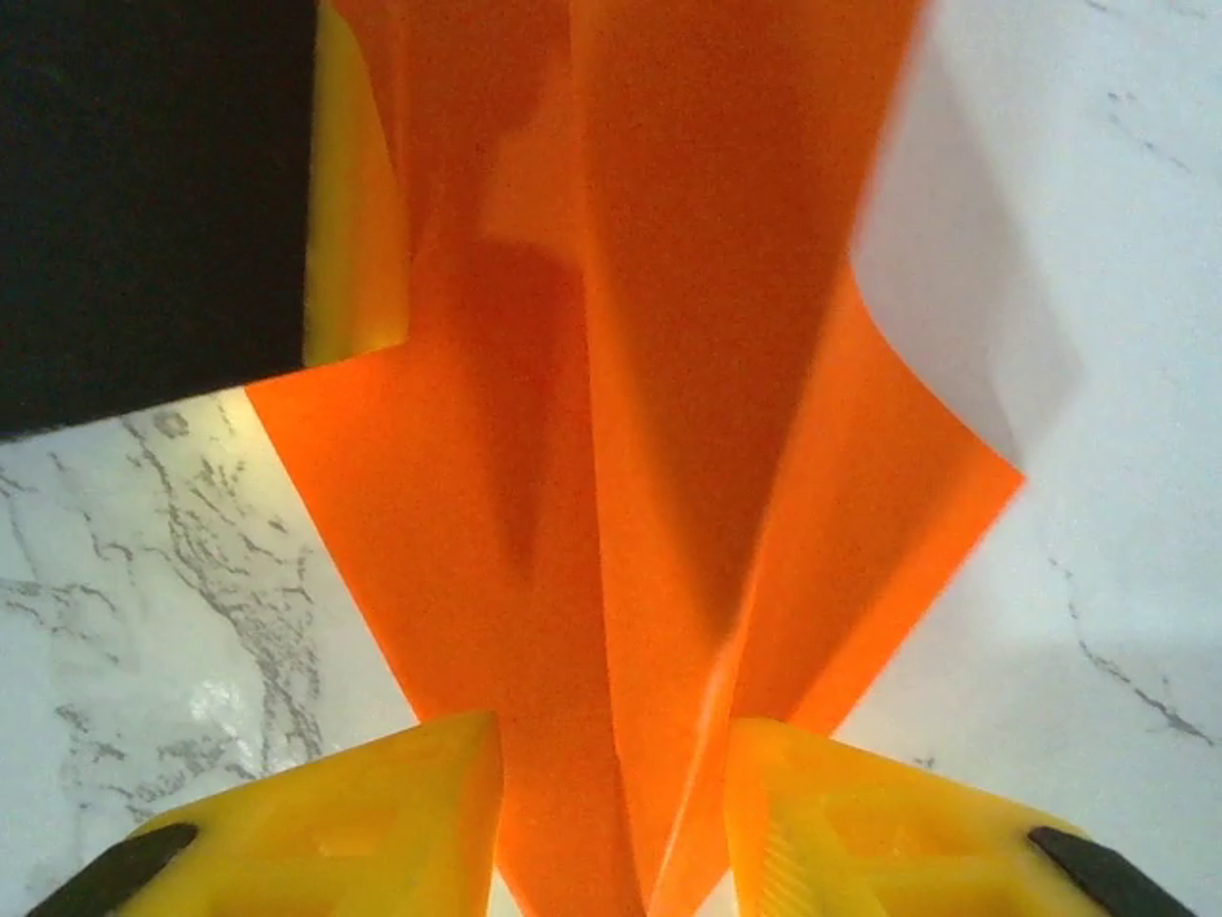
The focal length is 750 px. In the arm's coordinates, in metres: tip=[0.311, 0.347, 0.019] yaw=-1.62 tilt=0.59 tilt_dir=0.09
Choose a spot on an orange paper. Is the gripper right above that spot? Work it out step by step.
Orange paper: at (642, 497)
Spot straight below the gripper: (620, 743)
Offset right in the picture: about 0.002 m
Offset up in the picture: about 0.032 m
Picture right, in the arm's axes = (cos(yaw), sin(yaw)) = (cos(-1.62), sin(-1.62)) = (-0.049, -0.999)
Picture up, in the arm's axes = (-sin(yaw), cos(yaw)) = (0.999, -0.049)
Move = offset right * picture right + offset up * picture up = 0.002 * (-0.049, -0.999) + 0.032 * (0.999, -0.049) = (0.032, -0.004) m
New position = tip + move = (0.311, 0.347) + (0.032, -0.004) = (0.343, 0.343) m
Length of the move = sqrt(0.032^2 + (-0.004)^2) = 0.032 m
Lined up (within 0.02 m)? 0.032 >= 0.02, so no
